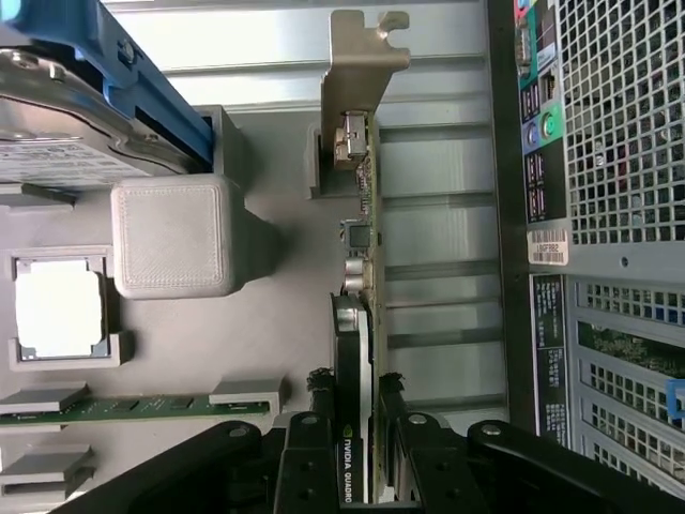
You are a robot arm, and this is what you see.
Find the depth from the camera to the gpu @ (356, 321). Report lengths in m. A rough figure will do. About 0.14 m from the camera.
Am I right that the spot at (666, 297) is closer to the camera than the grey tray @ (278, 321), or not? Yes.
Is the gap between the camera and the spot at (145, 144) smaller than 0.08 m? No.
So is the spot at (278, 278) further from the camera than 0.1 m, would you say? Yes.
